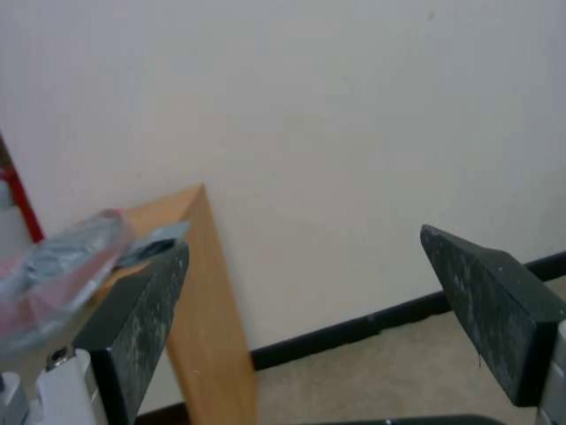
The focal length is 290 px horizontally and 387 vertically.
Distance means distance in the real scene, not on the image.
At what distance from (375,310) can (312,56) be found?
1.852 ft

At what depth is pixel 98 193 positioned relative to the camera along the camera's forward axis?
0.694 metres

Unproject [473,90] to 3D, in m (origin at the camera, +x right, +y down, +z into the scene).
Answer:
(0.461, -0.227, 0.699)

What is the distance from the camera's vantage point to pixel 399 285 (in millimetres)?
840

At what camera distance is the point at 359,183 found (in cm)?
74.3

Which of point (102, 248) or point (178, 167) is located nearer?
point (102, 248)

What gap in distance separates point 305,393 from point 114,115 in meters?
0.681

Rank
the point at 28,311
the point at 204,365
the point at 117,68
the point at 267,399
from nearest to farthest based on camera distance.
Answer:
the point at 28,311 → the point at 204,365 → the point at 117,68 → the point at 267,399

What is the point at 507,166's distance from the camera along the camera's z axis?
2.492ft

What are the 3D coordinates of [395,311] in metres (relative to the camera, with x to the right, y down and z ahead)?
(0.330, 0.217, 0.852)

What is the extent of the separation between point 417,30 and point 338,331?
62.4cm

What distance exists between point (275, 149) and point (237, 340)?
13.98 inches

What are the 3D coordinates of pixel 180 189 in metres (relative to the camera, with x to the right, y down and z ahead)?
(-0.257, -0.046, 0.710)

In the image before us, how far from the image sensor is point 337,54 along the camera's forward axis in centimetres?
65.4

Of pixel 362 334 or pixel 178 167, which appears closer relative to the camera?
pixel 178 167

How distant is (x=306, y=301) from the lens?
0.831 metres

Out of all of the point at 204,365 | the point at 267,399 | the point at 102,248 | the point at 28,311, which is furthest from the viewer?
the point at 267,399

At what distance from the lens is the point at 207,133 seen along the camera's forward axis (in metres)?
0.678

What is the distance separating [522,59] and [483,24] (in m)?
0.126

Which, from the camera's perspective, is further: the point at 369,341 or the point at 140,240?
the point at 369,341

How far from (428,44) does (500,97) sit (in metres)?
0.223

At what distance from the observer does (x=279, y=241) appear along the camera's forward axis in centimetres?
77.0

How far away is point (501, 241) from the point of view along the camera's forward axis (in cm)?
82.2
